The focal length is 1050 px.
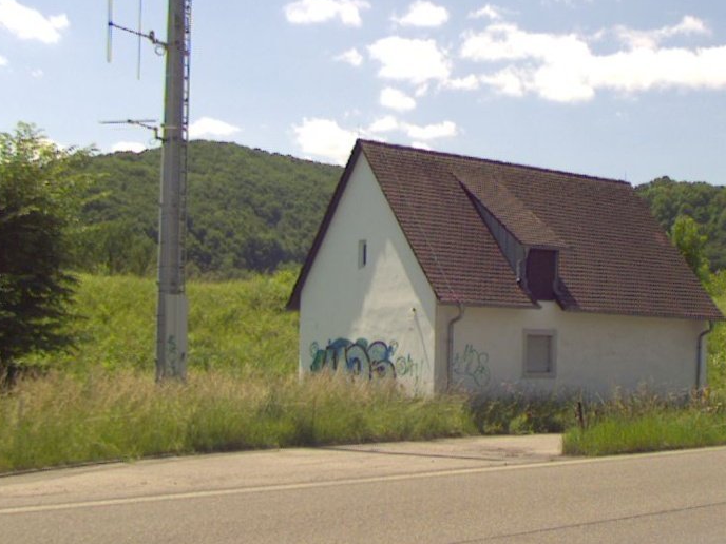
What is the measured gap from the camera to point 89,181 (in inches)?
929

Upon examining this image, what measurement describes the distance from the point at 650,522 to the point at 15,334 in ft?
55.9

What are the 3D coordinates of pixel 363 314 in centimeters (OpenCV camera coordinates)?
(2, 111, 2778)

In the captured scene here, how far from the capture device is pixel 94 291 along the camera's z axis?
33.7m

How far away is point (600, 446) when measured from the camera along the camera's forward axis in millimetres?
16975

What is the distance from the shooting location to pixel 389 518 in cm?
960

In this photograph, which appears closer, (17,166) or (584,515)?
(584,515)

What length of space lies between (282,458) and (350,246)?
12.4m

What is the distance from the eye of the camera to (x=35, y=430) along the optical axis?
52.1ft

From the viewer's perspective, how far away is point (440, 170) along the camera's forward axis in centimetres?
2860

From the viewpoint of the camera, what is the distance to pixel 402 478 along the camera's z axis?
13169 millimetres

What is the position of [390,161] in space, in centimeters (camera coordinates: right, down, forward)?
(75, -276, 2780)

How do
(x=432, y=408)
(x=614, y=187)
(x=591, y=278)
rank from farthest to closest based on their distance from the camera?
(x=614, y=187) > (x=591, y=278) > (x=432, y=408)

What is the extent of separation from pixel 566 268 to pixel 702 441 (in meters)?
10.0

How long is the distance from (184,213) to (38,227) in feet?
10.3

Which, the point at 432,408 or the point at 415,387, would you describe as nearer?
the point at 432,408

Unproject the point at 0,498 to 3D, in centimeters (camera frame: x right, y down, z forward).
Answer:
(-398, 240, 1154)

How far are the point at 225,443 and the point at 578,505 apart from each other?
9.22 m

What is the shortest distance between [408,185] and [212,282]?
1296cm

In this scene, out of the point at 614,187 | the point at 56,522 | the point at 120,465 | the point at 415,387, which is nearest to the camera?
the point at 56,522

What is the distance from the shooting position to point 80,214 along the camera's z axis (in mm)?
23329

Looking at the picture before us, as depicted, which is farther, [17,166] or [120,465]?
[17,166]

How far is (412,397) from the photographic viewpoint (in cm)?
2352
